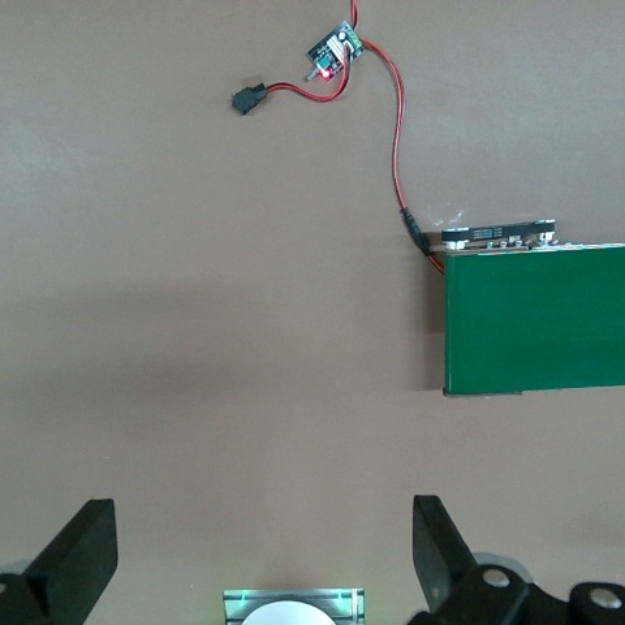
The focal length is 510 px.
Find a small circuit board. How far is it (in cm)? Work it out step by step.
Location: (328, 55)
Endpoints: (306, 76), (356, 34)
Size in the image = √((356 - 306)² + (76 - 34)²) = 65 px
Physical size ≈ 6.4 cm
Depth = focal length × physical size / size in the image = 510 × 6.4 / 65 = 50.2 cm
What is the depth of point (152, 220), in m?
0.57
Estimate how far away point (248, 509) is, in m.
0.66
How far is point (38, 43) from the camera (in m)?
0.53
